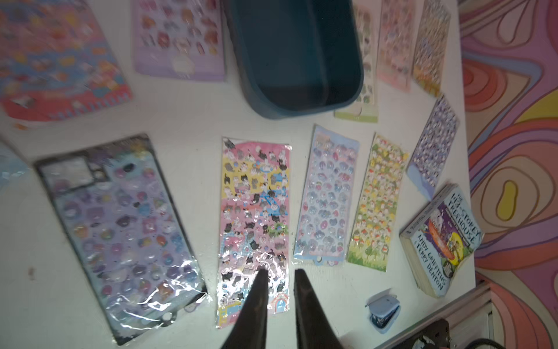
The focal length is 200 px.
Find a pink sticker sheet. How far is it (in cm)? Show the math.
Location: (256, 172)
Edges: (219, 233), (288, 235)
Size in the image = √((288 − 219)² + (235 − 233)²) = 69 px
Physical size ≈ 9.5 cm
Depth = focal length × physical size ÷ size in the image = 200 × 9.5 ÷ 69 = 27.5 cm
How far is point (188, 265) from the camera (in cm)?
22.9
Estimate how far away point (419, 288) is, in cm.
39.9
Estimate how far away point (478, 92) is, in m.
0.514
